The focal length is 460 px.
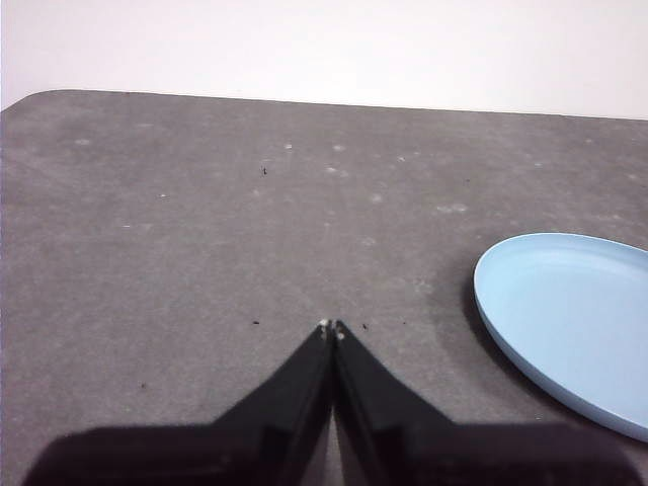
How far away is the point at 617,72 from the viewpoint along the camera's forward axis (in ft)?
2.545

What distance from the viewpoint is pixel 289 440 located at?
0.072 m

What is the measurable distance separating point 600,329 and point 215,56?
63.1 centimetres

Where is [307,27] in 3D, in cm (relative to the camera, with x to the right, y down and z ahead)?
(-3.7, -32.5, 69.4)

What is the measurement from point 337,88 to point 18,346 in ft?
1.973

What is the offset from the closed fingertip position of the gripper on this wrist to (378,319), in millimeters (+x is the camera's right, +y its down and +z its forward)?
(32, 25, 184)

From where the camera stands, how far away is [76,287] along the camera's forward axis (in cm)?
31.9

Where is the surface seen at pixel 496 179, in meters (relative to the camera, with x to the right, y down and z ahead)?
(0.196, -0.076, 0.549)

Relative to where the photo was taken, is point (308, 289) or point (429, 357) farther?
point (308, 289)

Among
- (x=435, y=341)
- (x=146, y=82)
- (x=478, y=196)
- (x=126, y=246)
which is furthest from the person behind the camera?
(x=146, y=82)

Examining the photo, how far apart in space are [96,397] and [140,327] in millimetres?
54

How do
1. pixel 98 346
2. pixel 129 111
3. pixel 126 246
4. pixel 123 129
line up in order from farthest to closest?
1. pixel 129 111
2. pixel 123 129
3. pixel 126 246
4. pixel 98 346

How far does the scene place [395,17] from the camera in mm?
698

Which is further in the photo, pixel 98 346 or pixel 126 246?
pixel 126 246

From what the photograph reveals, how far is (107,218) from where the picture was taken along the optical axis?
0.398 m

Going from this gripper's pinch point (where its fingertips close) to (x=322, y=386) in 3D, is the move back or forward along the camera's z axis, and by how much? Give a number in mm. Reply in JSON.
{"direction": "back", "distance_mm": 28}

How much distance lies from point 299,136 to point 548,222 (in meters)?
0.325

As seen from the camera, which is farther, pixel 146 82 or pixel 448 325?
pixel 146 82

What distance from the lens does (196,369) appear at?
0.876ft

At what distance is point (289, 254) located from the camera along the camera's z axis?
0.374m

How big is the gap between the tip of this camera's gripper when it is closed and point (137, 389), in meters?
0.168

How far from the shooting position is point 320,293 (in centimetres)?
33.5

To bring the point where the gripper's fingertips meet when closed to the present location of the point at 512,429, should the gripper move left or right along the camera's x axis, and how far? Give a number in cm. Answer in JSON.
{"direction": "right", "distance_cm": 2.2}

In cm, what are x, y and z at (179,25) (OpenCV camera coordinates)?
(-22.2, -31.9, 67.6)

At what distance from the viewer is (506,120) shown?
2.471 ft

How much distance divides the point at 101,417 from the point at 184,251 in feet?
0.503

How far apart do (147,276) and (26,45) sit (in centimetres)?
55.5
